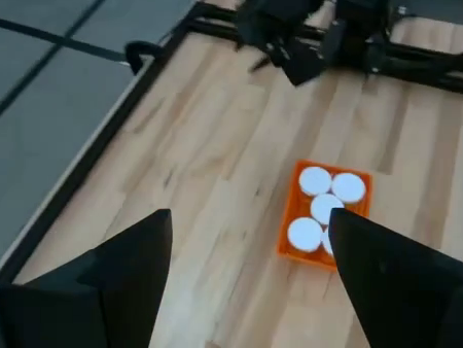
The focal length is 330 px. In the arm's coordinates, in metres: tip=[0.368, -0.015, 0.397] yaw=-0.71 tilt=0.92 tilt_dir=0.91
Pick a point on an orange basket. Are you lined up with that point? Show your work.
Orange basket: at (318, 258)
Where the gripper would land if lowered vertically: (251, 341)
Offset right in the picture ~ 0.094 m
Offset up in the picture ~ 0.096 m
Picture right, in the arm's axes = (cos(yaw), sin(yaw)) = (cos(-0.71), sin(-0.71)) = (0.758, -0.652)
Picture up, in the arm's axes = (-sin(yaw), cos(yaw)) = (0.652, 0.758)
Move = offset right * picture right + offset up * picture up = 0.094 * (0.758, -0.652) + 0.096 * (0.652, 0.758) = (0.134, 0.011) m
Target = tip + move = (0.368, -0.015) + (0.134, 0.011) = (0.502, -0.004) m
Distance to move = sqrt(0.134**2 + 0.011**2) = 0.134 m
Lined up (within 0.02 m)? 0.134 >= 0.02, so no
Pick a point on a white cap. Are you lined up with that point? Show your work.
White cap: at (314, 177)
Where the gripper would land if lowered vertically: (251, 341)
Offset right in the picture ~ 0.098 m
Offset up in the picture ~ 0.205 m
Picture right, in the arm's axes = (cos(yaw), sin(yaw)) = (cos(-0.71), sin(-0.71)) = (0.758, -0.652)
Picture up, in the arm's axes = (-sin(yaw), cos(yaw)) = (0.652, 0.758)
Move = offset right * picture right + offset up * picture up = 0.098 * (0.758, -0.652) + 0.205 * (0.652, 0.758) = (0.208, 0.091) m
Target = tip + move = (0.368, -0.015) + (0.208, 0.091) = (0.576, 0.076) m
Distance to move = sqrt(0.208**2 + 0.091**2) = 0.227 m
Lined up (within 0.02 m)? 0.227 >= 0.02, so no
